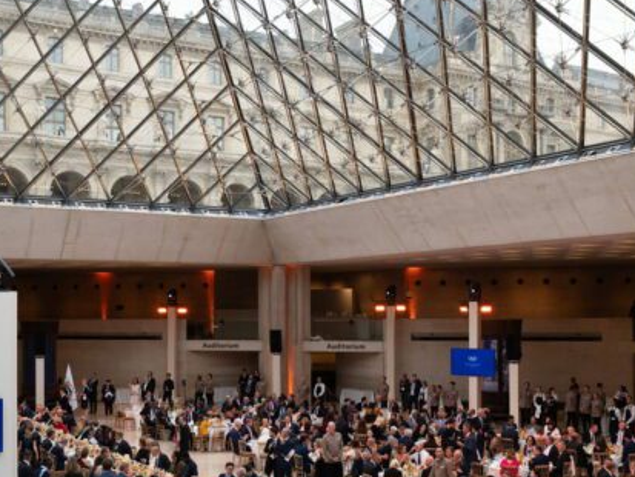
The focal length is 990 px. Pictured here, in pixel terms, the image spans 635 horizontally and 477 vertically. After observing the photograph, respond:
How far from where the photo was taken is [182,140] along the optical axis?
32812 millimetres

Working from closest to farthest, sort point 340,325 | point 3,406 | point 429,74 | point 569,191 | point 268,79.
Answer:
1. point 3,406
2. point 569,191
3. point 429,74
4. point 268,79
5. point 340,325

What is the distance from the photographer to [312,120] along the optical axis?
30553 millimetres

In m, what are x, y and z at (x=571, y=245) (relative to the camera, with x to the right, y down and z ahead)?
(6.36, 0.17, 24.30)

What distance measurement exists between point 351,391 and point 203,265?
284 inches

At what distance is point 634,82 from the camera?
1963 centimetres

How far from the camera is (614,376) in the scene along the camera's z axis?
108ft

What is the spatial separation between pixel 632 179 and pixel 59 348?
29533mm

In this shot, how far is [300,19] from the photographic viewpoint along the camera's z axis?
28.7 metres

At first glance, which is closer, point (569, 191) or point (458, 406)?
point (569, 191)

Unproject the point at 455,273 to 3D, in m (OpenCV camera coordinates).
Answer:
(5.40, 1.35, 38.25)

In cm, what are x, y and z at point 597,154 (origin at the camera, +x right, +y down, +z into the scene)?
(607, -182, 2099)

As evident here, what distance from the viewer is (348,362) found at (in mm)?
38068

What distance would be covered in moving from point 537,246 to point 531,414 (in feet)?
27.3

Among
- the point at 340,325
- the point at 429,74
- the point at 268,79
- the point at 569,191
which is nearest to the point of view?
the point at 569,191

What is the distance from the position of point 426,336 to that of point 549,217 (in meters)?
15.6

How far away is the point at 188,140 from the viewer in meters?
32.9

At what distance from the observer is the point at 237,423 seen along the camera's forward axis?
78.8 feet

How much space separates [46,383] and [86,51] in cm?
1333

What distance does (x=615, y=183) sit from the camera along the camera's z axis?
19576mm

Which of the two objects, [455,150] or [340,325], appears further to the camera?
[340,325]

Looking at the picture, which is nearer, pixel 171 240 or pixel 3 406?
pixel 3 406

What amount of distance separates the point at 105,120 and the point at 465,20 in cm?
1355
